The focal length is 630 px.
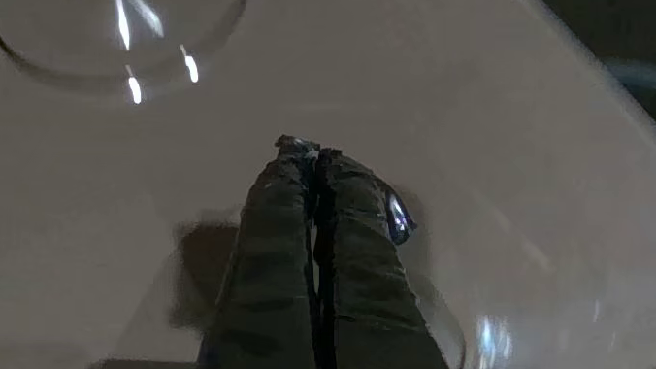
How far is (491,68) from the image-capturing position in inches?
8.02

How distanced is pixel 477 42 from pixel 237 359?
0.16 m

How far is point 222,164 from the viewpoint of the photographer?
0.607ft

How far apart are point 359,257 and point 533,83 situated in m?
0.12

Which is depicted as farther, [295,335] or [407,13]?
[407,13]

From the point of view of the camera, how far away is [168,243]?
0.568 feet

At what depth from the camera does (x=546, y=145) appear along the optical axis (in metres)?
0.19

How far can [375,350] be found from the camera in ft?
0.27

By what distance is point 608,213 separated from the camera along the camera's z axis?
182 mm

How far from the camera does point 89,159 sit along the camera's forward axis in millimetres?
182

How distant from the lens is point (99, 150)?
18.4cm

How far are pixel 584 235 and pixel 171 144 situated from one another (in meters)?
0.12

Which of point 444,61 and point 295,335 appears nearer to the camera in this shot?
point 295,335

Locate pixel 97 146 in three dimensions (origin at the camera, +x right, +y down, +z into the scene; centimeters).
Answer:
(-6.9, -1.2, 18.4)

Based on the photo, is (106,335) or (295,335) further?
(106,335)

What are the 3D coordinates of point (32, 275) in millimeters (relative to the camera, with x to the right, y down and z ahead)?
(-82, 25, 165)

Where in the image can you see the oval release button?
[441, 321]

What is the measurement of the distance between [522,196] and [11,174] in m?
0.15

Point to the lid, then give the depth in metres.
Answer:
[14,205], 0.174 metres
